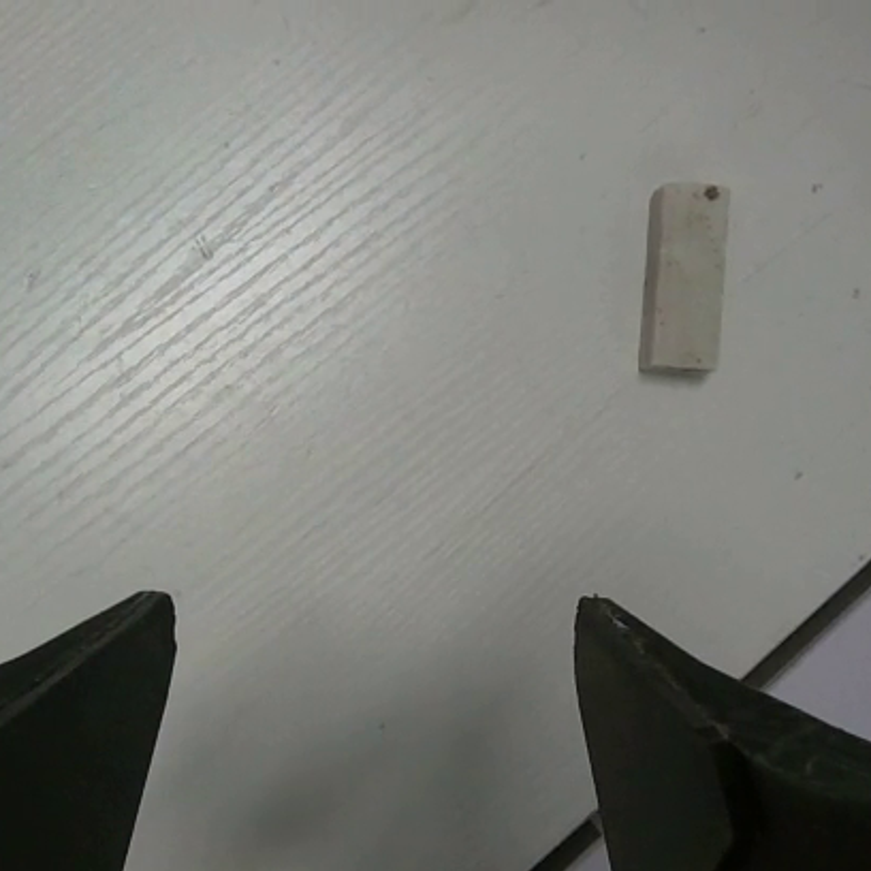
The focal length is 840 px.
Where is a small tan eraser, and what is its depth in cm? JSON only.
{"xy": [688, 214], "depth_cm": 24.2}
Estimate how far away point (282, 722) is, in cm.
24.4
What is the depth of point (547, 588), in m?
0.252
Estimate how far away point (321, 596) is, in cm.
24.4
